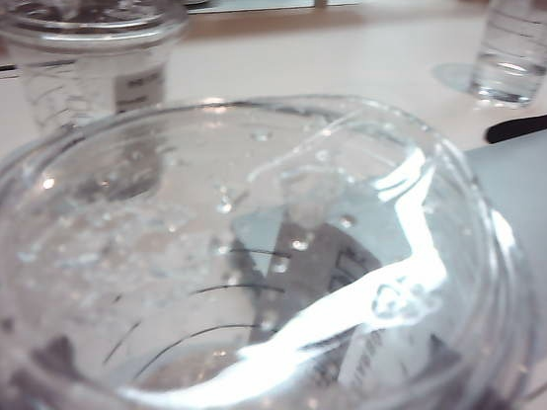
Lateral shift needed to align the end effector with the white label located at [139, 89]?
left 0.070 metres

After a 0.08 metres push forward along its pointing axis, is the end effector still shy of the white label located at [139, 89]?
yes

